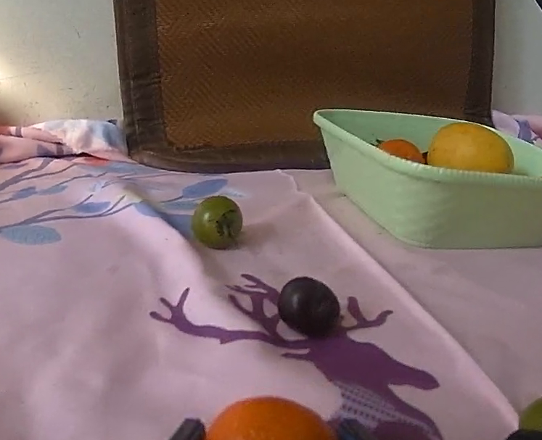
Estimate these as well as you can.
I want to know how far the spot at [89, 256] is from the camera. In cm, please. 27.2 centimetres.
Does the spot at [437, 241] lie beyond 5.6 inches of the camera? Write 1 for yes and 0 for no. 1
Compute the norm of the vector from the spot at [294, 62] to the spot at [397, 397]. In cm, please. 38.2 centimetres.
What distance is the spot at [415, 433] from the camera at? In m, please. 0.168 metres.
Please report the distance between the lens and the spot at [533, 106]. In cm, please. 62.0 centimetres.
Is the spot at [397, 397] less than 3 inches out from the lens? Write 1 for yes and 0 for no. 0
